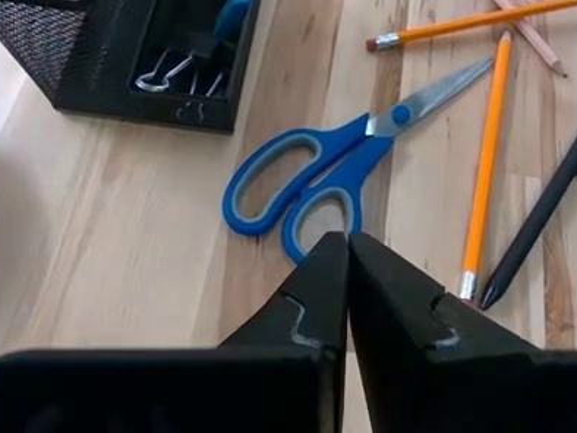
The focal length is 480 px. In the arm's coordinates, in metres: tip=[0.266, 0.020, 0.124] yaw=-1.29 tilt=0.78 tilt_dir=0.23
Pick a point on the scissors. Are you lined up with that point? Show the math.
Scissors: pixel (309, 170)
Spot straight below the gripper: (319, 329)
Error right in the picture ≈ -0.005 m
Error up in the picture ≈ 0.083 m
Picture right, in the arm's axes = (cos(yaw), sin(yaw)) = (cos(-1.29), sin(-1.29)) = (0.277, -0.961)
Picture up, in the arm's axes = (-sin(yaw), cos(yaw)) = (0.961, 0.277)
Move = error right * picture right + error up * picture up = -0.005 * (0.277, -0.961) + 0.083 * (0.961, 0.277) = (0.078, 0.028) m
Goal = tip + move = (0.266, 0.020) + (0.078, 0.028) = (0.344, 0.048) m
Distance to move = sqrt(0.078^2 + 0.028^2) = 0.083 m
Lined up (within 0.02 m)? 0.083 >= 0.02, so no
